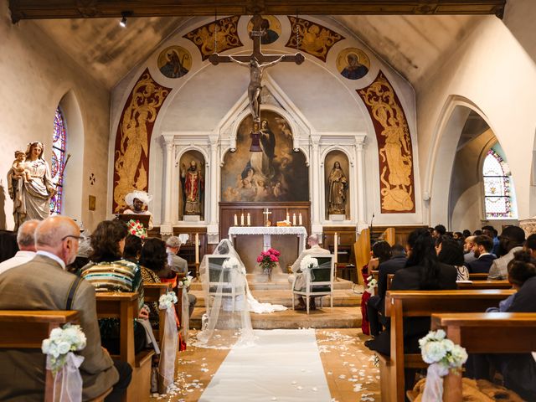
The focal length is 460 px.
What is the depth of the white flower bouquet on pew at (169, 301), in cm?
393.0
